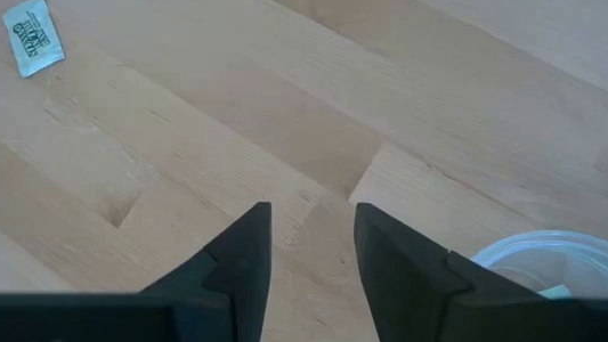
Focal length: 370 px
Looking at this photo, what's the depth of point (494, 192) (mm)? About 231 millimetres
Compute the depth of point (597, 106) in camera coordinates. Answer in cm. About 23.8 centimetres
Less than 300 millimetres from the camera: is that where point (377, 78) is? Yes
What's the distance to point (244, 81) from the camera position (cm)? About 25.0 centimetres
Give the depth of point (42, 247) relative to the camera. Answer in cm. About 23.2 centimetres
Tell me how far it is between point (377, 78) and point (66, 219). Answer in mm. About 226 millimetres
